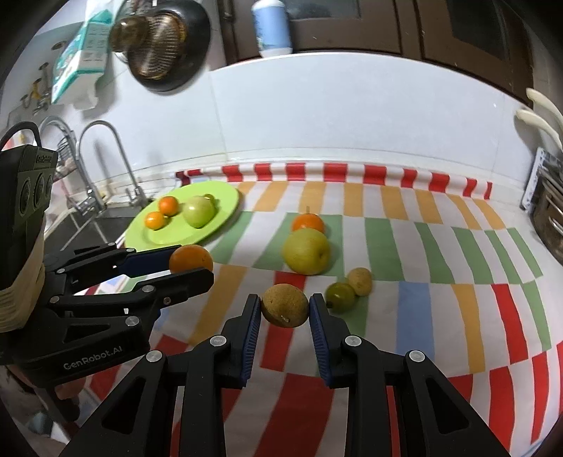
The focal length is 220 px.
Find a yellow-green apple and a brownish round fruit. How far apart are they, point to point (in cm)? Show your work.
Yellow-green apple: pixel (307, 251), depth ≈ 20.8 cm
Brownish round fruit: pixel (284, 305), depth ≈ 10.9 cm
Offset across the image ≈ 3.2 cm
Depth offset = 20.8 - 10.9 = 9.9 cm
Distance = sqrt(offset across the image^2 + depth offset^2) = sqrt(3.2^2 + 9.9^2) = 10.4 cm
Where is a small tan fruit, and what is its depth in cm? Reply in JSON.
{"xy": [360, 280], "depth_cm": 19.3}
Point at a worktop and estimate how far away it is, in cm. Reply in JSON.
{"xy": [440, 309], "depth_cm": 17.2}
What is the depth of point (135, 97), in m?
0.346
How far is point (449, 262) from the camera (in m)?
0.214
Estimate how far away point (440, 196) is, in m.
0.324
